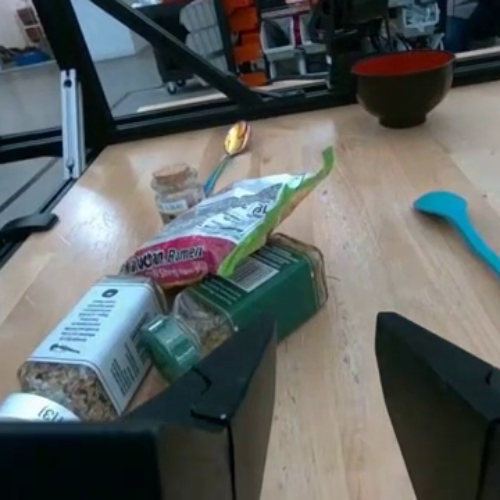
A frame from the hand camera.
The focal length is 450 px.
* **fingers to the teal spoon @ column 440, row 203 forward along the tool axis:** 9 inches
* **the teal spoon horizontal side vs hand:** Right
